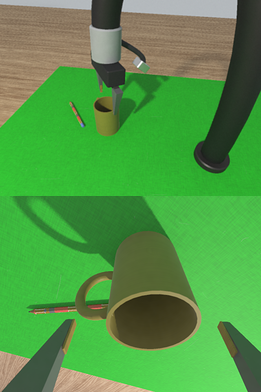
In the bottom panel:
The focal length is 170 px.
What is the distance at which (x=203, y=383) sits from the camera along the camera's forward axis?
0.456 meters

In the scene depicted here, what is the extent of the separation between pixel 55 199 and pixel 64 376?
2075 millimetres

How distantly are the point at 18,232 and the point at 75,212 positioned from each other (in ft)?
0.231

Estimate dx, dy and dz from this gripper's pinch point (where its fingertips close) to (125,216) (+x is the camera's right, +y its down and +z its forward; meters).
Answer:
(-0.017, -0.101, 0.044)

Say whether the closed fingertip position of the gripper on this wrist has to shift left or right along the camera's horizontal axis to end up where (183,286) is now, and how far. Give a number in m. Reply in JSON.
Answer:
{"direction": "right", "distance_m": 0.026}

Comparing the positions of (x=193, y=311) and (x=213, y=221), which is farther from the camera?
(x=213, y=221)

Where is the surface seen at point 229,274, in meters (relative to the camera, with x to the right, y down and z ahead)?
(0.128, -0.025, 0.220)

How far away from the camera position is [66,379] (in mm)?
1917

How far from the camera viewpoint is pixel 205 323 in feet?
0.941

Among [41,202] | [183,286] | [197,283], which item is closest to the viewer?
[183,286]

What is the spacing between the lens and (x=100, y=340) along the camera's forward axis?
1.059 feet

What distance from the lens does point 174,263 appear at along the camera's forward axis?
0.472 ft

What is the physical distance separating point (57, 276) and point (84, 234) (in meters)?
0.074

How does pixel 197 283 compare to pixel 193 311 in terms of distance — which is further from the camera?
pixel 197 283

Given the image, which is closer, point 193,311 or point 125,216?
point 193,311

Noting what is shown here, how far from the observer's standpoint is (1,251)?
7.89 inches

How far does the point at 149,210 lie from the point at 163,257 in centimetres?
6.0

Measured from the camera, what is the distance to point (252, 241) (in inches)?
7.49

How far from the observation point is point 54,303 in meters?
0.258

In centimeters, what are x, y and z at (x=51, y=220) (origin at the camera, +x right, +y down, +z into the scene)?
(-8.1, -7.7, 17.6)

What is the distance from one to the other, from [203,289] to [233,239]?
7.3 cm

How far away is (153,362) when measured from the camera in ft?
1.248

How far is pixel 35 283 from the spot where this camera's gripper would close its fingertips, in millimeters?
179

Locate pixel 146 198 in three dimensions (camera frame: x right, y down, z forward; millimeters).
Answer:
(15, -91, 163)

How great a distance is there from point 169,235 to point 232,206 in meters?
0.064

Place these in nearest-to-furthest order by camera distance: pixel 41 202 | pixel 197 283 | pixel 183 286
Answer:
pixel 183 286 < pixel 41 202 < pixel 197 283
